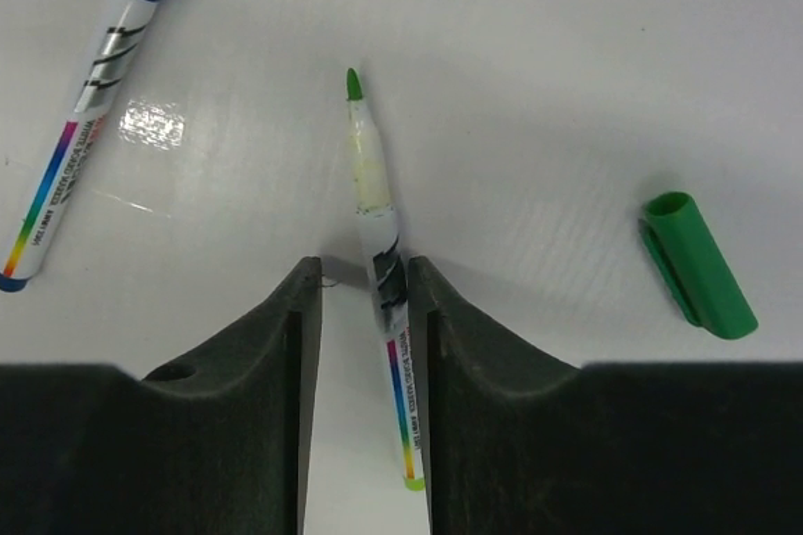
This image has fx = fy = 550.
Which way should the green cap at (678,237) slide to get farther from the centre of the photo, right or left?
right

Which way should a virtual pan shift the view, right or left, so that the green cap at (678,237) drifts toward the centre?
right

